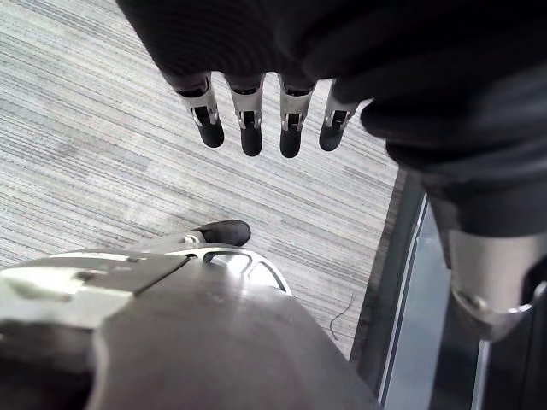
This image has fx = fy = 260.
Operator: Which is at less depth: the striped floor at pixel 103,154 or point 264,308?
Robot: Point 264,308.
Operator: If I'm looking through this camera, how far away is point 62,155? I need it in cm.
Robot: About 53.6 centimetres.
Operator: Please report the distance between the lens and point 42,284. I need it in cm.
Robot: About 13.4 centimetres.
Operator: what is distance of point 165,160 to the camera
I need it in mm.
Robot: About 579 millimetres.
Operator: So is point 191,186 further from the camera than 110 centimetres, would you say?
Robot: No.
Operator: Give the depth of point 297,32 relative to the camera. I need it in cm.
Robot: About 6.2 centimetres.
